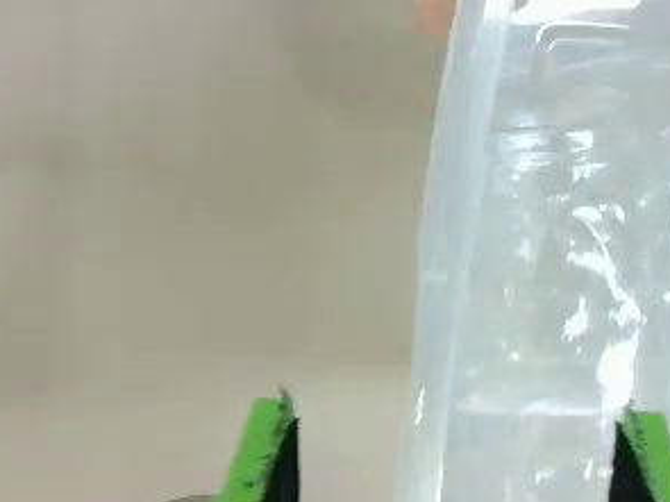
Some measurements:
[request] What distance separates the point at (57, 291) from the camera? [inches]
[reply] Maybe 14.4 inches.
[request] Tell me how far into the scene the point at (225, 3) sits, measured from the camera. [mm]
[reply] Maybe 330 millimetres.
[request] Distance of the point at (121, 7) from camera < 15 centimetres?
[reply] No
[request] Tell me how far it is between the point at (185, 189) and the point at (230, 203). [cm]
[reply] Roughly 2.1 centimetres in a straight line.
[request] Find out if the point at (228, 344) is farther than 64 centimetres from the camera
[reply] No
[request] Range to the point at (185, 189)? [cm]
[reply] I'd say 35.6 centimetres.
